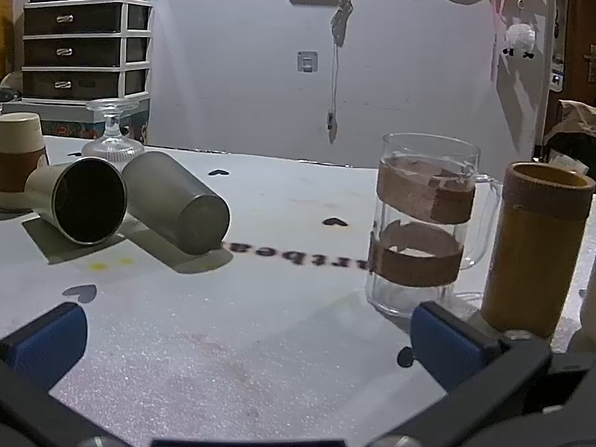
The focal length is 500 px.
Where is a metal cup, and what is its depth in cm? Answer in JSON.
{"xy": [79, 196], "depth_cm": 45.5}
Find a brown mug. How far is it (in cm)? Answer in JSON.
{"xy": [543, 199], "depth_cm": 29.8}
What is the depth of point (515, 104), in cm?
119.5
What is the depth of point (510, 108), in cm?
120.2
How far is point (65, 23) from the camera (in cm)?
123.6
